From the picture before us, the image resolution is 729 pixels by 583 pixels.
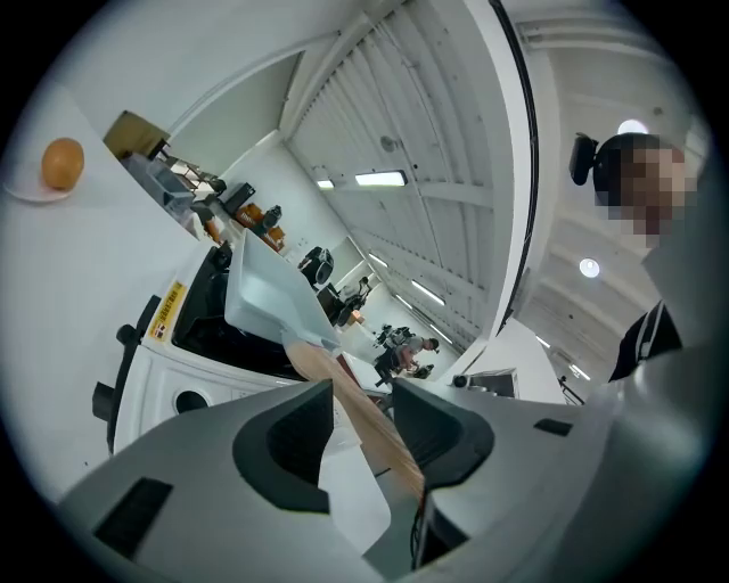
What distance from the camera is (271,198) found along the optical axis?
4543 mm

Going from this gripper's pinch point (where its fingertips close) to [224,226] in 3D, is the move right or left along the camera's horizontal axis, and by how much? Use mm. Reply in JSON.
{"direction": "left", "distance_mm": 2228}

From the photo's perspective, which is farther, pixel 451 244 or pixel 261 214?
pixel 261 214

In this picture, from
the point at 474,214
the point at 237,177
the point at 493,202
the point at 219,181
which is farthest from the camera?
the point at 237,177

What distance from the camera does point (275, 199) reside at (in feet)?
15.16

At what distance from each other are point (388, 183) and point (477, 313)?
336.9 cm

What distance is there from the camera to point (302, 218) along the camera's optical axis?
5.38 meters

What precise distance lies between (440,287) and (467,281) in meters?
1.29

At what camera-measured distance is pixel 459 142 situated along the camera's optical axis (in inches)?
47.32

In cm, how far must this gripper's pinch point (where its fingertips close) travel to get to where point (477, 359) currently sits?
529.0

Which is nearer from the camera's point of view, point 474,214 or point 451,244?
point 474,214

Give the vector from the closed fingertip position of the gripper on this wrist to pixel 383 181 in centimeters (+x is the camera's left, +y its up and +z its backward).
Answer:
(-26.0, 156.4, -201.3)

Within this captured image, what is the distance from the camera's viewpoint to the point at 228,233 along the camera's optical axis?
2266 millimetres

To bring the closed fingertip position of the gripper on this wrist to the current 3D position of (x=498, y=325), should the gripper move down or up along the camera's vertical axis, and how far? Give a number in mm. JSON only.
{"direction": "down", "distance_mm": 693}

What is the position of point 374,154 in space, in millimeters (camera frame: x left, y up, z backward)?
(-164, 2164, -2288)

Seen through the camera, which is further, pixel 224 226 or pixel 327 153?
pixel 327 153

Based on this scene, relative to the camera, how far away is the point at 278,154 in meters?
3.98

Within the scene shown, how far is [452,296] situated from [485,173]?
3226 millimetres

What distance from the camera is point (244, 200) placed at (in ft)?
12.94

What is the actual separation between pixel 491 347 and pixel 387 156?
518.0 centimetres

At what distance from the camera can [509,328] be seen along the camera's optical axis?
13.734ft

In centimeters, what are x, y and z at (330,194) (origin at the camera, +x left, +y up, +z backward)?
(107.7, 319.3, -515.2)

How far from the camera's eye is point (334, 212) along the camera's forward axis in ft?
19.40

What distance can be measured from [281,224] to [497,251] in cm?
571.5

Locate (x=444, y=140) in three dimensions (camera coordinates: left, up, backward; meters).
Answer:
(-0.812, 1.514, -1.299)

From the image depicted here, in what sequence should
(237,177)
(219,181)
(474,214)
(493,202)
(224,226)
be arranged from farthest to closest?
(237,177), (219,181), (224,226), (474,214), (493,202)

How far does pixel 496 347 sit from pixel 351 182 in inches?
226.01
